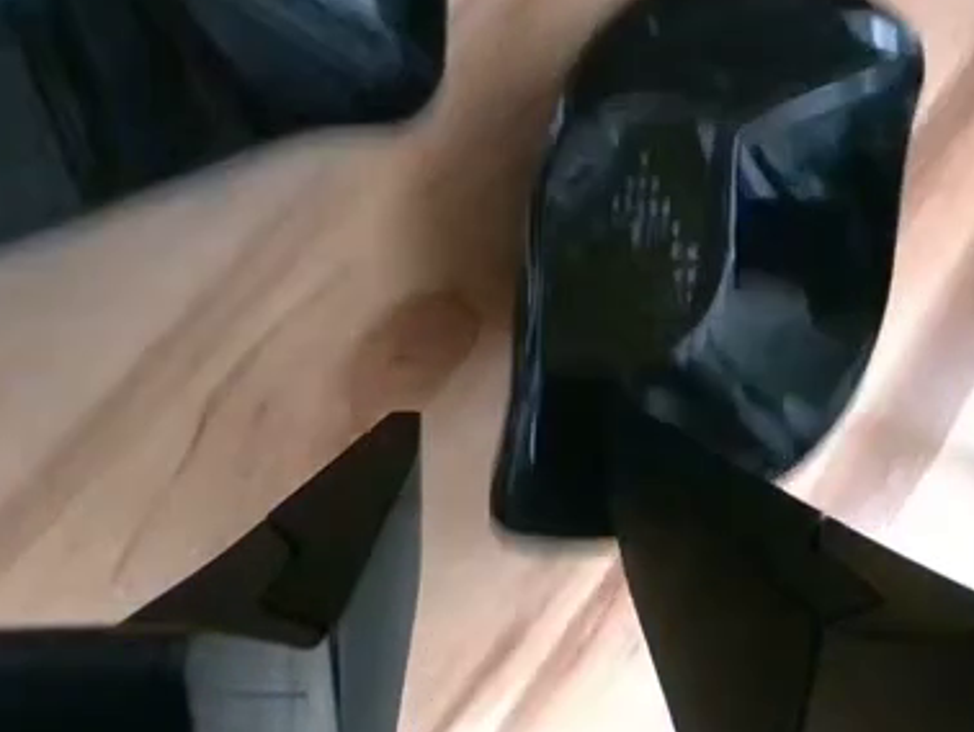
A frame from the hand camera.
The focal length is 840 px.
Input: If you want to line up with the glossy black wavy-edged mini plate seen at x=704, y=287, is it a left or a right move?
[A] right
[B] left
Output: A
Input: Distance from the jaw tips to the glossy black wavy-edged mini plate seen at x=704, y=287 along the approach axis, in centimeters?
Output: 1.5 cm
